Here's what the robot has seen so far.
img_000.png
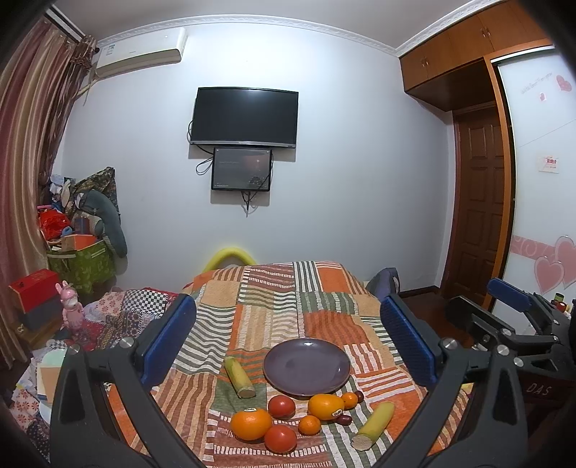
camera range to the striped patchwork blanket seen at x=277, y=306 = 69 centimeters.
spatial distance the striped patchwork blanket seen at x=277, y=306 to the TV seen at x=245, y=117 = 123 centimeters.
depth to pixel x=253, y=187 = 143 centimeters.
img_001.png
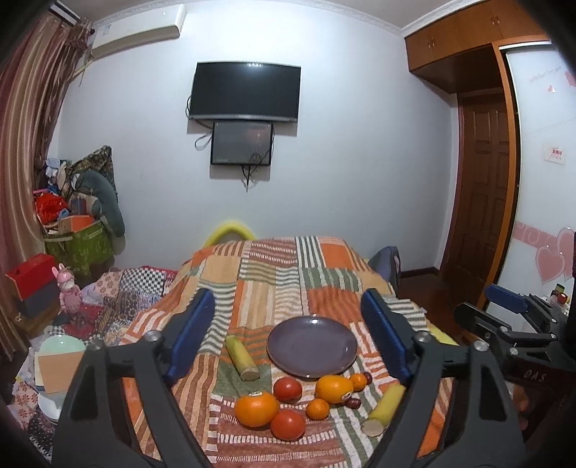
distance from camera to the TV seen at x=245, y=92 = 122 centimeters.
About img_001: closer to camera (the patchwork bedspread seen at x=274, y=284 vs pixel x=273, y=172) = The patchwork bedspread seen at x=274, y=284.
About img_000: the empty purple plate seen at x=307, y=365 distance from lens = 43 centimeters.
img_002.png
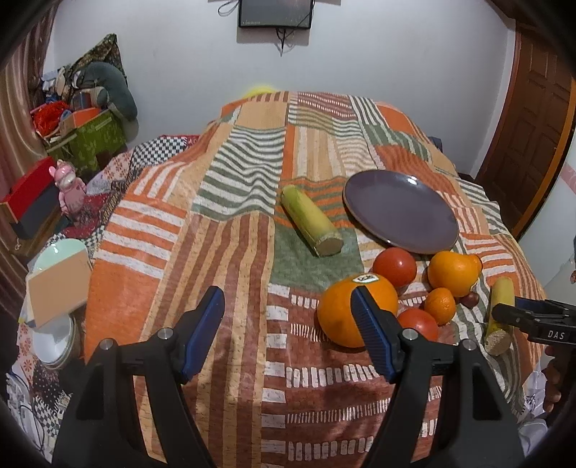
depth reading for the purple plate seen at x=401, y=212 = 30 centimeters.
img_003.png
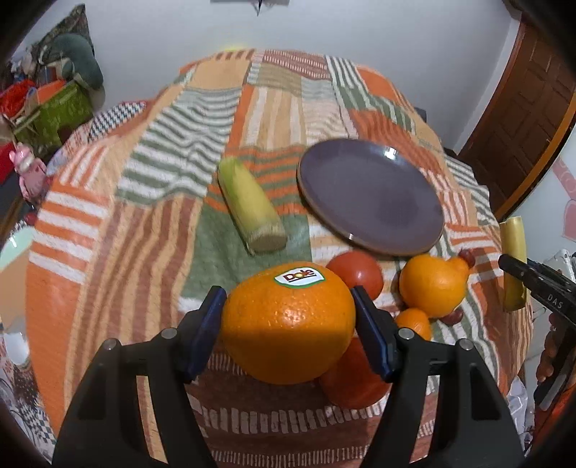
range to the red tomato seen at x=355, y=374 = 10 centimeters.
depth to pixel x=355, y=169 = 27 centimeters.
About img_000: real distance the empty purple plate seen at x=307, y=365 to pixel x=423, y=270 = 206 centimeters.
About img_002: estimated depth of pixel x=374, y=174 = 36 centimeters.
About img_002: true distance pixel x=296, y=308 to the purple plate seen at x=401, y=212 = 22 centimeters.
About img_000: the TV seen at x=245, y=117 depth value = 133 centimeters.
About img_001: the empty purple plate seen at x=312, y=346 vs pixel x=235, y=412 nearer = Pixel x=235, y=412.
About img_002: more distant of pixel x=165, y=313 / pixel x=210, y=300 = Pixel x=165, y=313.
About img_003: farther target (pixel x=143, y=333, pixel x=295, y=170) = Pixel x=295, y=170.
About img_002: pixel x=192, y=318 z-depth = 8 centimeters.
